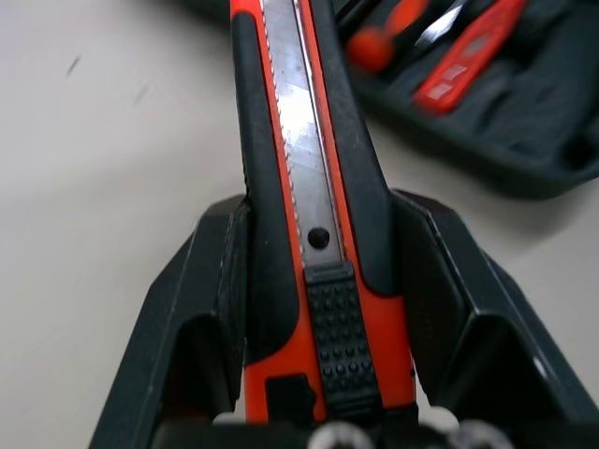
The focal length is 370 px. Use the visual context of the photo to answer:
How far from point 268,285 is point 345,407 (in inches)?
1.08

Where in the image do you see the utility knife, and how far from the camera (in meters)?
(297, 130), 0.091 meters

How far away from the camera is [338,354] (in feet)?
0.229

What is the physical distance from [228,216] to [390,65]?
161 millimetres

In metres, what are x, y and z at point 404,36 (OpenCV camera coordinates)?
(0.057, -0.102, 0.196)

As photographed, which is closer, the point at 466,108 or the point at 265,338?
the point at 265,338

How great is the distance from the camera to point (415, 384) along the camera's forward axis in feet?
0.233

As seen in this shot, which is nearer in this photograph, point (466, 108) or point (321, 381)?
point (321, 381)

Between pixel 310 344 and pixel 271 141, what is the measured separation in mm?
48

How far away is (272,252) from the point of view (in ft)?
0.257

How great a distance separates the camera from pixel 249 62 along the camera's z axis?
0.322 ft

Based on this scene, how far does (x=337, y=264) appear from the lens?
0.251 feet

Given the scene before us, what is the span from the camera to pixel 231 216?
7.1 cm

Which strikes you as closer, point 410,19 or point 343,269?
point 343,269

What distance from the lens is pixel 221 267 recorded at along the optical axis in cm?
6.1

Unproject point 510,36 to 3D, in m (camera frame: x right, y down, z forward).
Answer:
(0.116, -0.103, 0.197)

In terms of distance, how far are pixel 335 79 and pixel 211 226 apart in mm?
54

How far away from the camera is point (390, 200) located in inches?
3.25
